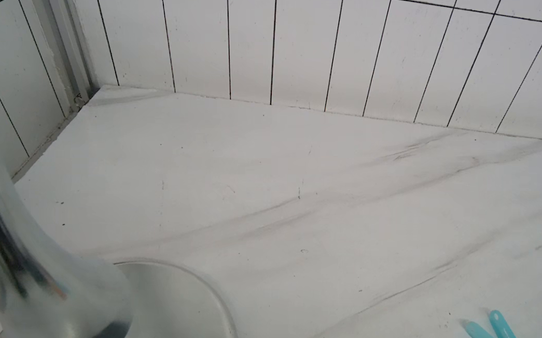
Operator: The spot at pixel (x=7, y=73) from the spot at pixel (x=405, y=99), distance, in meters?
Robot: approx 0.461 m
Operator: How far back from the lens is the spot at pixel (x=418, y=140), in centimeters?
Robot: About 43.9 cm from the camera.
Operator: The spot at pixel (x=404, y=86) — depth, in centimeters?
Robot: About 46.7 cm from the camera.
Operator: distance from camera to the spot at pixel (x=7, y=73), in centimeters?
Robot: 39.6 cm.
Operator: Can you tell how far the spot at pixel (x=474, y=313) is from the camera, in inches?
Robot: 10.3 in, roughly.
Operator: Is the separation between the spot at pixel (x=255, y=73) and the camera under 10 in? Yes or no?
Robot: no
